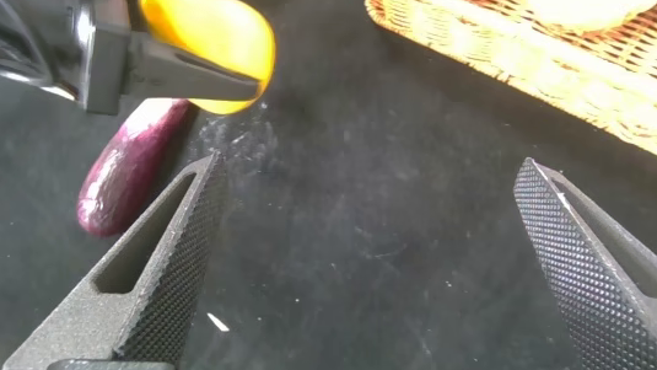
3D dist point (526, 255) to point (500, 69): 0.12 m
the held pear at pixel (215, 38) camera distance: 0.24 m
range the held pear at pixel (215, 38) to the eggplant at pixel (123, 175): 0.16 m
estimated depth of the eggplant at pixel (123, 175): 0.33 m
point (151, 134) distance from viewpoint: 0.34 m
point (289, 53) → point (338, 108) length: 0.07 m
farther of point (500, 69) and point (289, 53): point (289, 53)
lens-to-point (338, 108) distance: 0.31 m
